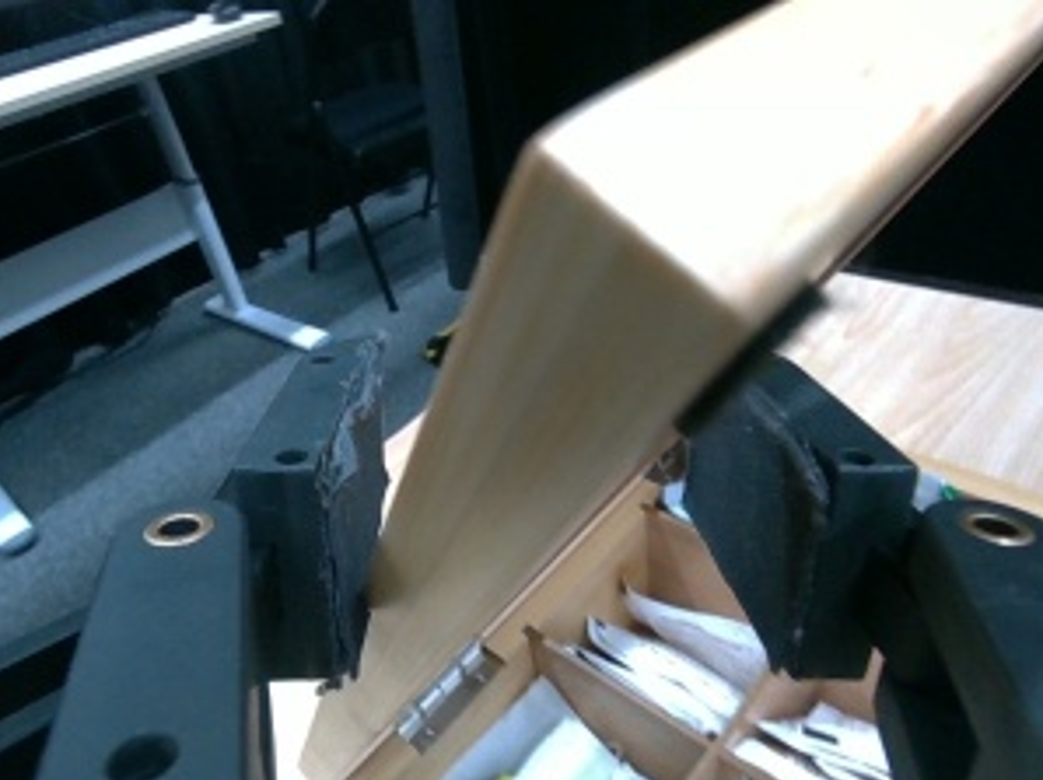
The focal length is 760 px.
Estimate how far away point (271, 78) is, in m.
2.180
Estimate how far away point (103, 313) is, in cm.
208.1
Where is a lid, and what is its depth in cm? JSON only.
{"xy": [684, 257], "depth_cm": 4.7}
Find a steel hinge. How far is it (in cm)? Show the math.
Location: (439, 708)
Opposite edges: (406, 737), (488, 655)
Size in the image = √((488 − 406)² + (737 − 655)²) = 116 px
True size ≈ 3.6 cm
Depth = focal length × true size ÷ size in the image = 760 × 3.6 ÷ 116 = 23.6 cm
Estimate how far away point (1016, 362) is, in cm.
43.9
